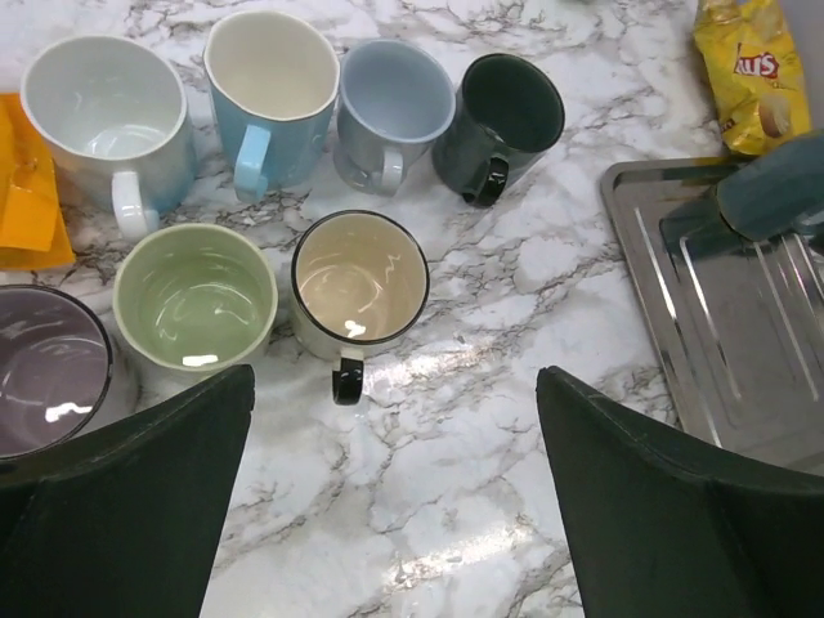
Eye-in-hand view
Query: How should the gripper move laterally to back off from the green mug @ (x=196, y=290): to the right or to the left?
Result: right
Query: Based on the photo, which is closer to the gripper's fingertips: the white mug @ (x=101, y=97) or the handle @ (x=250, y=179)?
Result: the handle
Query: Is it at most 0.71 m in a straight line from the gripper's fingertips to the dark mug @ (x=507, y=122)? True or false?
Result: true
Query: quick one: in the image, would the green mug @ (x=196, y=290) go down or up to get to the white mug @ (x=101, y=97)?
Result: up
Query: Would the gripper's fingertips pass the green mug @ (x=196, y=290) on a forward move of 0.3 m? True or false?
Result: true
